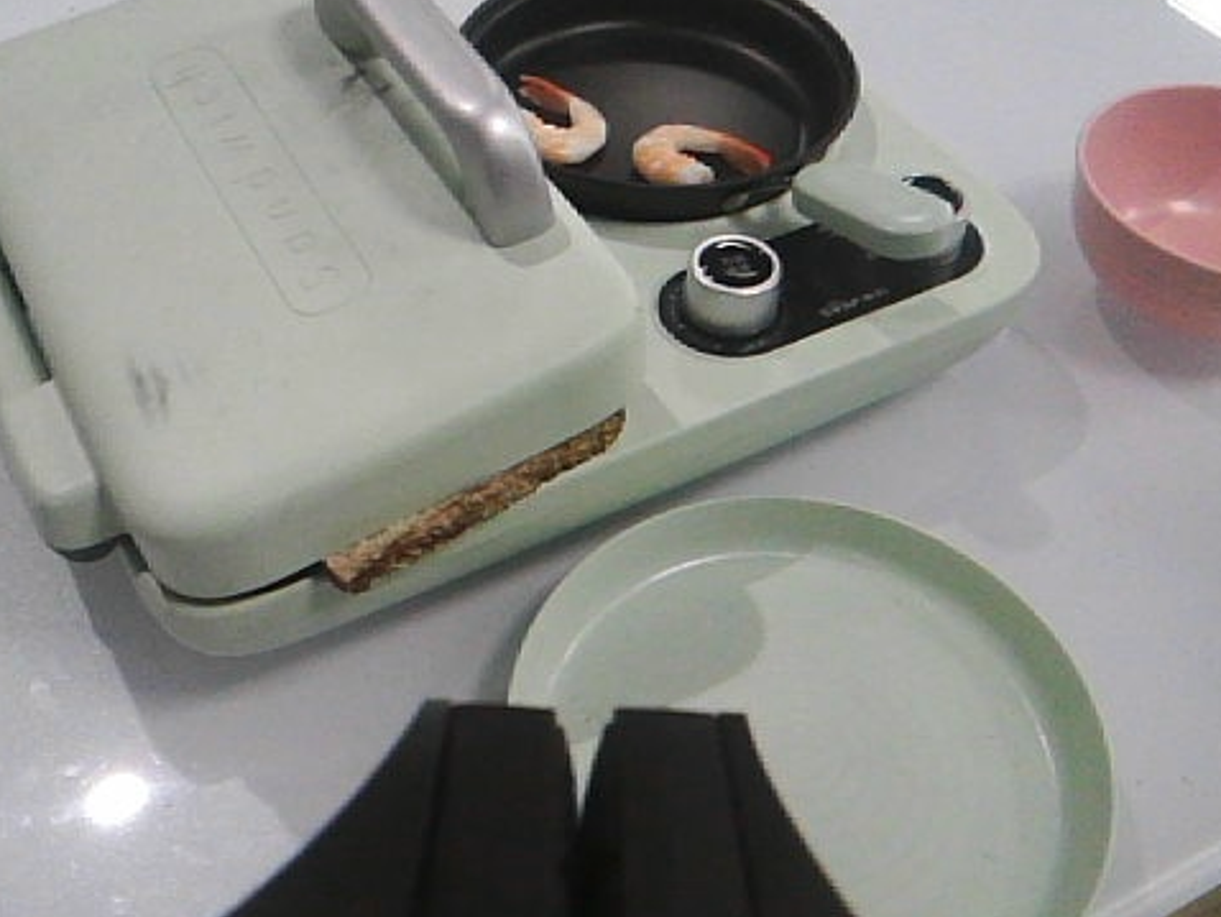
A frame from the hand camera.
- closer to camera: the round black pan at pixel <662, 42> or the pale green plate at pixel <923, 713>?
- The pale green plate
